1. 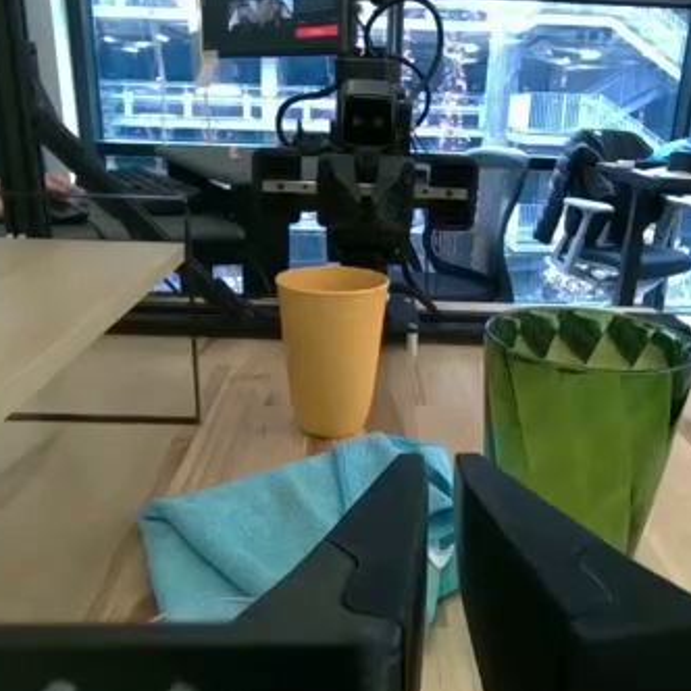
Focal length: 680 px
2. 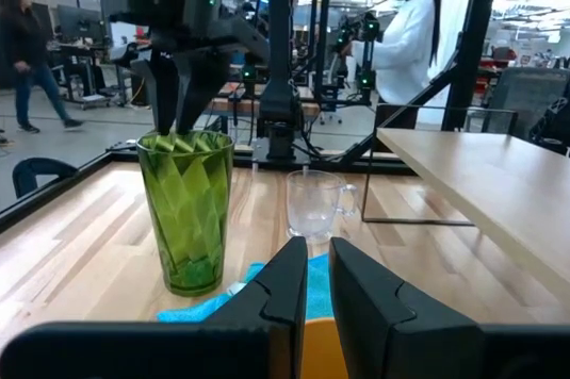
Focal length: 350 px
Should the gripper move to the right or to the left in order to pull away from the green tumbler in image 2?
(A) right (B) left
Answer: A
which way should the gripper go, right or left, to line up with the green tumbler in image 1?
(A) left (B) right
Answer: B
